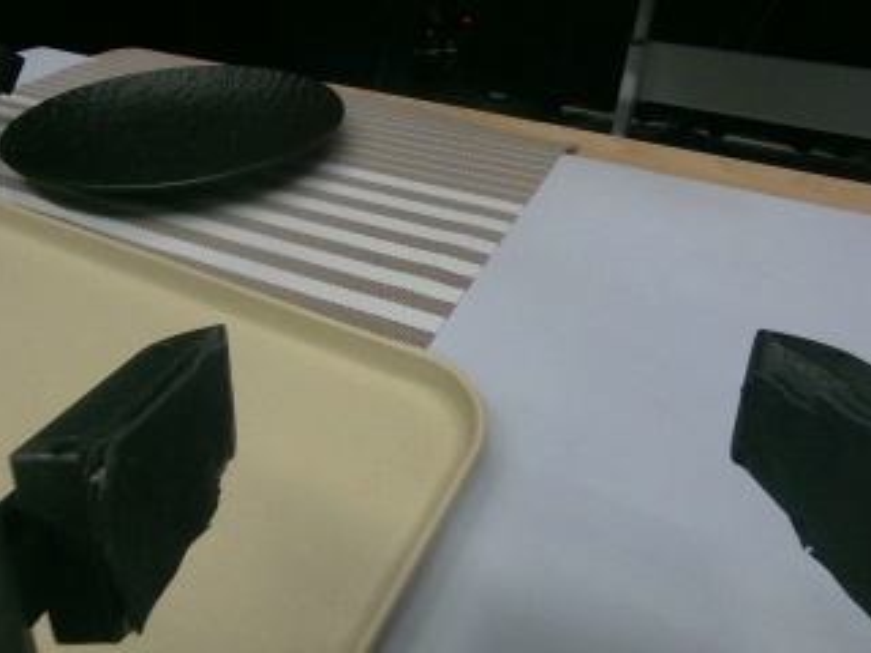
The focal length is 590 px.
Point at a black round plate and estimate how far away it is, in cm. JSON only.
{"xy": [172, 129], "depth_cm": 39.9}
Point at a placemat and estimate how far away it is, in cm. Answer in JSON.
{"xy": [363, 232], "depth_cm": 31.4}
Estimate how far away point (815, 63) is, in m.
1.378
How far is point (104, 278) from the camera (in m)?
0.274
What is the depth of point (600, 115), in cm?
176.4
